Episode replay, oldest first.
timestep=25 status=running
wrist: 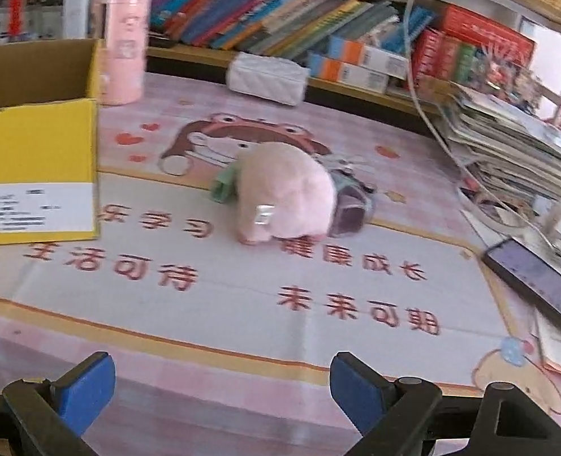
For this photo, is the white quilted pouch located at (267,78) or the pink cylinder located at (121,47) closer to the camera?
The pink cylinder
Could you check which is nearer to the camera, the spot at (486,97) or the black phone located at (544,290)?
The black phone located at (544,290)
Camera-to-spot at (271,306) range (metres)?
Around 0.297m
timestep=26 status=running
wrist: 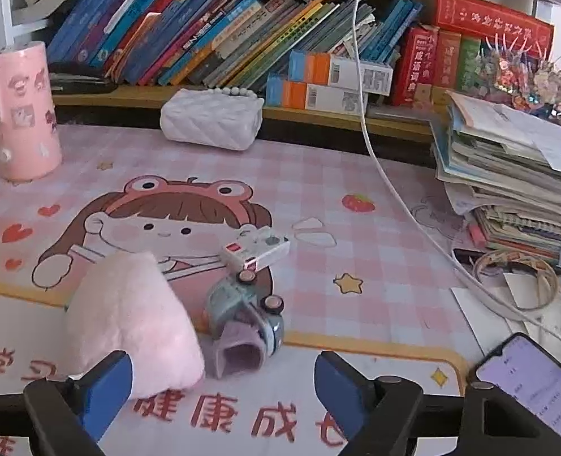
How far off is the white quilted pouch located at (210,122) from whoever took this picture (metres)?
Around 0.506m
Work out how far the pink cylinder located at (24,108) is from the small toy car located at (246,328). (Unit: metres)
Around 0.361m
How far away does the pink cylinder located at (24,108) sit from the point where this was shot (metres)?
Around 0.397m
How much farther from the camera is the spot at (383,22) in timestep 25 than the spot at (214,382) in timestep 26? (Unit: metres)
0.452m
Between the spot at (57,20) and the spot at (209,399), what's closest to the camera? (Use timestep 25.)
The spot at (209,399)
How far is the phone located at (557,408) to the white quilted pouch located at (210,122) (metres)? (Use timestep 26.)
Around 0.469m
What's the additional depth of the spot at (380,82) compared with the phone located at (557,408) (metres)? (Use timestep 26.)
Around 0.321m
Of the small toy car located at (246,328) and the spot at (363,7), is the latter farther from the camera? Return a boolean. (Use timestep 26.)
True
